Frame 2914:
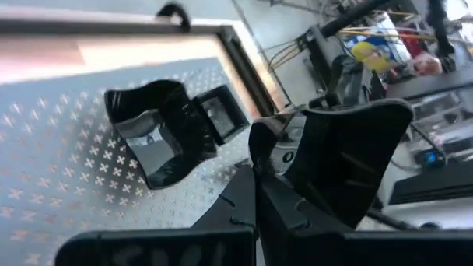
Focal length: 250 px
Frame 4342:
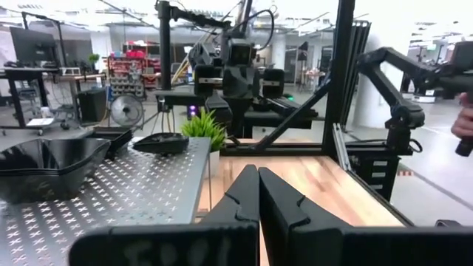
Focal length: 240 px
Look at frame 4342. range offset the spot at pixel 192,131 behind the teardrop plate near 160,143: 23.6 centimetres
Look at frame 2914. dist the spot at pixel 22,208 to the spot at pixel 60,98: 8.6 centimetres
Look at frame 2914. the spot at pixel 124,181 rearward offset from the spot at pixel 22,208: 5.3 centimetres
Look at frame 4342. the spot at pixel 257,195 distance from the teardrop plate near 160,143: 27.8 centimetres
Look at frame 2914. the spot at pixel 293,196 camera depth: 7.8 centimetres
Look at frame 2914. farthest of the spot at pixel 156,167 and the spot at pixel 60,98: the spot at pixel 156,167
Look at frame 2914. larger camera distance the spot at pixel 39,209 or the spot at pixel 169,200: the spot at pixel 169,200
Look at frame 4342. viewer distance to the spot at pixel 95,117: 398.4 centimetres
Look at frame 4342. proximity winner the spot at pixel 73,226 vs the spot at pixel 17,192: the spot at pixel 73,226
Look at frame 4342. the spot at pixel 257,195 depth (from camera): 7.7 centimetres
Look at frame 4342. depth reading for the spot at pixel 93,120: 399.8 centimetres
